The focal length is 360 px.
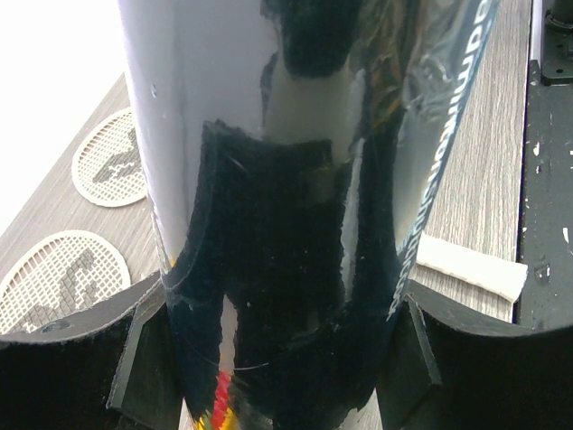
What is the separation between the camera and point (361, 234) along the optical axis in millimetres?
67

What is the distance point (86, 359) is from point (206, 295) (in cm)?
2.4

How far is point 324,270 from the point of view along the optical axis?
0.225 feet

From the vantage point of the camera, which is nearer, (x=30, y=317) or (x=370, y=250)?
(x=370, y=250)

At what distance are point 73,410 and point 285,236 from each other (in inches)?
1.87

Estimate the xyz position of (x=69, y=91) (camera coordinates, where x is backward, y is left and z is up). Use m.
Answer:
(-0.659, 0.405, 0.230)

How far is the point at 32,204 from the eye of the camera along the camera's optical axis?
0.577 metres

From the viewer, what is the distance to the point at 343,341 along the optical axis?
0.080 m

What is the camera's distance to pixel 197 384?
3.75 inches

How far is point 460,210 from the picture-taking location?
336 mm

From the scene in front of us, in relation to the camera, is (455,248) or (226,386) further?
(455,248)

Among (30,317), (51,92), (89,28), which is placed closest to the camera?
(30,317)

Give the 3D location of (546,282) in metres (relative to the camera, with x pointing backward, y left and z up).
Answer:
(-0.281, -0.209, -0.054)

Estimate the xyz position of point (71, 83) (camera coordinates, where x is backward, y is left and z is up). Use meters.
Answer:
(-0.660, 0.401, 0.246)

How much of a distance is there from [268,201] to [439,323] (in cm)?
4.6

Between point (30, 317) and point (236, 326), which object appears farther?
point (30, 317)

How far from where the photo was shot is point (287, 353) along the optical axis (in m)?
0.079

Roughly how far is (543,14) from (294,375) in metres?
0.543

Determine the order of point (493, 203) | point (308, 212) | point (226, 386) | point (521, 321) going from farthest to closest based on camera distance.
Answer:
1. point (493, 203)
2. point (521, 321)
3. point (226, 386)
4. point (308, 212)

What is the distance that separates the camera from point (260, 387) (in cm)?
8.5

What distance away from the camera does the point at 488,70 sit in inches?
16.34

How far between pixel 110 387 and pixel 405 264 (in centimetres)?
6.6
